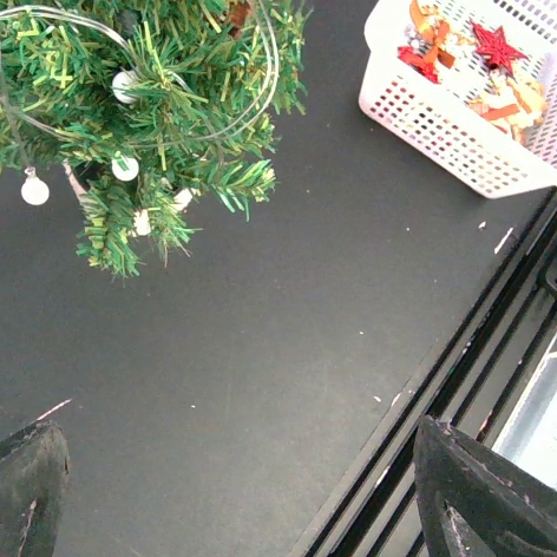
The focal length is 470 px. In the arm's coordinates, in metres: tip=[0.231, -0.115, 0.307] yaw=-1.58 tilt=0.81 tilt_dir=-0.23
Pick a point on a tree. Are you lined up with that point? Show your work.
Tree: at (201, 67)
Going straight down, the gripper lands at: (161, 450)
Error right in the image ≈ -0.006 m, after correcting for the viewing angle (in raw pixels, the point is right of the landing spot)
Error up in the image ≈ 0.172 m
Image right, in the arm's axes = (cos(yaw), sin(yaw)) = (cos(-1.58), sin(-1.58)) = (-0.009, -1.000)
Image up, in the arm's axes = (-sin(yaw), cos(yaw)) = (1.000, -0.009)
Move = error right * image right + error up * image up = -0.006 * (-0.009, -1.000) + 0.172 * (1.000, -0.009) = (0.172, 0.004) m
New position = tip + move = (0.231, -0.115) + (0.172, 0.004) = (0.403, -0.111) m
Length of the move = sqrt(0.172^2 + 0.004^2) = 0.172 m
Lined up (within 0.02 m)? 0.172 >= 0.02, so no
